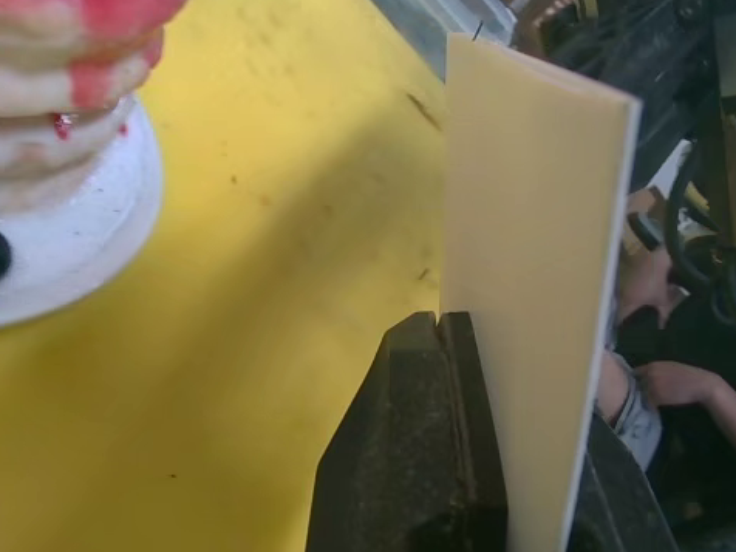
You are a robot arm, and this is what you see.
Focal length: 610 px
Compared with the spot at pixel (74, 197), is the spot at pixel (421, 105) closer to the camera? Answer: no
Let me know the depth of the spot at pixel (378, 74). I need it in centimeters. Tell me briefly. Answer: Looks like 34 centimetres.
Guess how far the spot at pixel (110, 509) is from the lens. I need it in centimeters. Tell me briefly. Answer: Depth: 12 centimetres.
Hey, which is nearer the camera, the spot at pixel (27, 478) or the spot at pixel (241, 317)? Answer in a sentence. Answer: The spot at pixel (27, 478) is closer to the camera.
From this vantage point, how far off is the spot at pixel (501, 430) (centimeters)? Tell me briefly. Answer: 6 centimetres from the camera.
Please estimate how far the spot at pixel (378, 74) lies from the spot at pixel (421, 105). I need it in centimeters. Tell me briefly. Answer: ~4 centimetres
